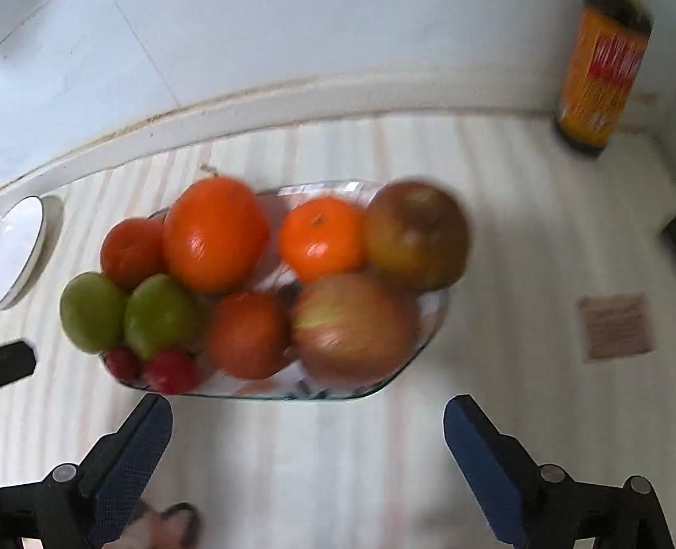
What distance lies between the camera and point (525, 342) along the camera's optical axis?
0.22 m

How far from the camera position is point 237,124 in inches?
13.25

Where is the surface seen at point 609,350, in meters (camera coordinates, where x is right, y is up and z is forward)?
(0.204, -0.051, 0.205)

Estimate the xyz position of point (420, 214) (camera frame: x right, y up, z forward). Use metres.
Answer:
(0.042, 0.031, 0.178)

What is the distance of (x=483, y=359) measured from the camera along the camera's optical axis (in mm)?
219

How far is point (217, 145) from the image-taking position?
1.133ft

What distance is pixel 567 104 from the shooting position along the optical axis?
0.26 meters

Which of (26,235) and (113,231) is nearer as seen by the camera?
(113,231)

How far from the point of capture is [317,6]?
0.767 ft

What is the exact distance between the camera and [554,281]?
23.4 cm

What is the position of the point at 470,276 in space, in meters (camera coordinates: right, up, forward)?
(0.095, -0.001, 0.245)

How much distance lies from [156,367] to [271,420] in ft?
0.27

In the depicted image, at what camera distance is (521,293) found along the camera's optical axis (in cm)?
23.5

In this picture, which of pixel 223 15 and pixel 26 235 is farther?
pixel 26 235

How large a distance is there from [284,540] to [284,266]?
0.632 feet

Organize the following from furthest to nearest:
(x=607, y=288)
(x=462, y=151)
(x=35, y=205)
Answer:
(x=35, y=205)
(x=462, y=151)
(x=607, y=288)

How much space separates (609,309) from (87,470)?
1.034 feet

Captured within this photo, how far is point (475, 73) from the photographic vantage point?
0.28m

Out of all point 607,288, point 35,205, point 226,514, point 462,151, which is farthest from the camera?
point 35,205

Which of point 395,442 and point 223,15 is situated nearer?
point 395,442

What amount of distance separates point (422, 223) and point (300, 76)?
21.8 centimetres

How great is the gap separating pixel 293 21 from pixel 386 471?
346mm

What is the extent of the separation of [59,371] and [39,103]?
0.30 meters
